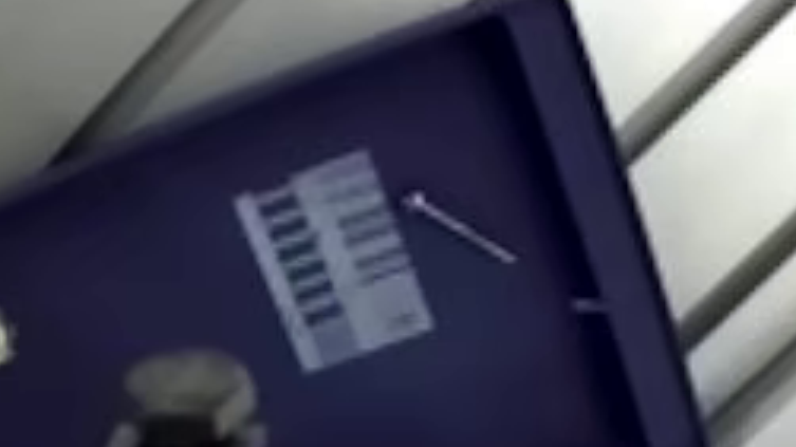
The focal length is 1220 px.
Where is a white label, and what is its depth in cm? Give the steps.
Position in the image: (318, 220)
Opposite edges: (299, 172), (370, 352)
Apparent size = √((370 - 299)² + (352 - 172)²) = 193 px
Real size ≈ 5.0 cm
Distance from the camera = focal length × real size / apparent size = 1220 × 5.0 / 193 = 31.6 cm
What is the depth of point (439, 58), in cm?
29.1
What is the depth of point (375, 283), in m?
0.31
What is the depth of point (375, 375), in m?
0.32
